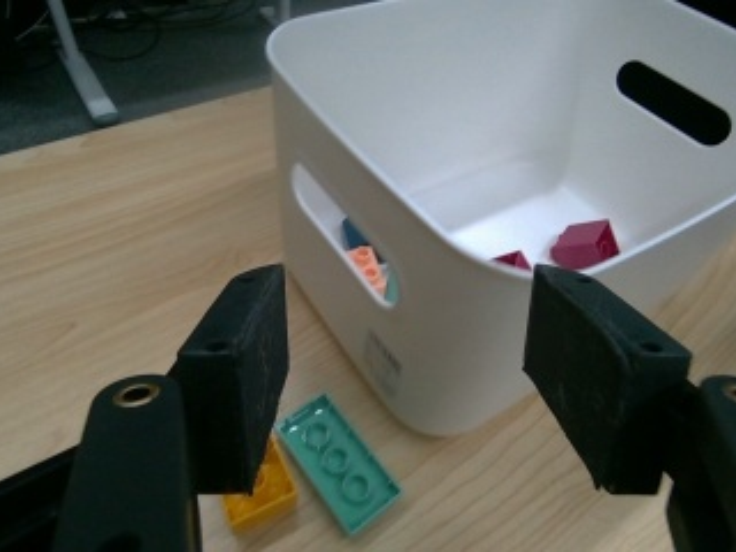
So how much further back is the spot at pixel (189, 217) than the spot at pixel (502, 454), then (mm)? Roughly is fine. 81
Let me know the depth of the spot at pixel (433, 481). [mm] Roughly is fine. 253
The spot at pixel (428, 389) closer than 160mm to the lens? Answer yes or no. No.
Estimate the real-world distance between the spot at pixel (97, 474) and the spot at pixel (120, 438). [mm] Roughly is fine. 6
